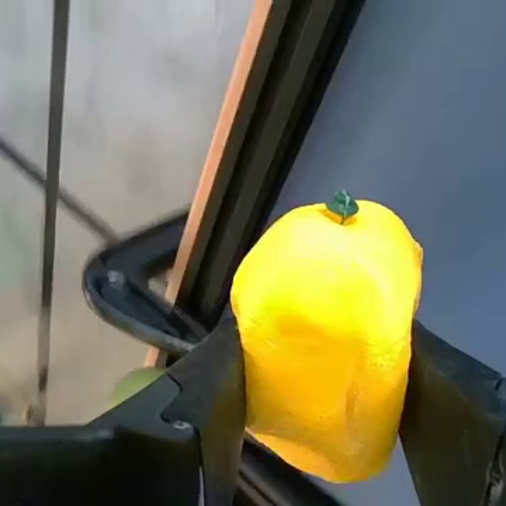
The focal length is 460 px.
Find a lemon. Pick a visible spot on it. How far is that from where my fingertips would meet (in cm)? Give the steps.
Where the fingertips would meet: pixel (324, 337), depth ≈ 11.0 cm
Lemon: pixel (329, 338), depth ≈ 8.1 cm
Forward = object depth − fingertip depth = 8.1 − 11.0 = -2.9 cm
Right of the fingertips ≈ -0.2 cm
Down from the fingertips ≈ -0.5 cm
Total distance = √(forward² + right² + down²) = √((-2.9)² + (-0.2)² + (-0.5)²) = 2.9 cm
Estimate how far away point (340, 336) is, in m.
0.08
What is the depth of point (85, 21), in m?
1.37
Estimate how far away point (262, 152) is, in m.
0.16
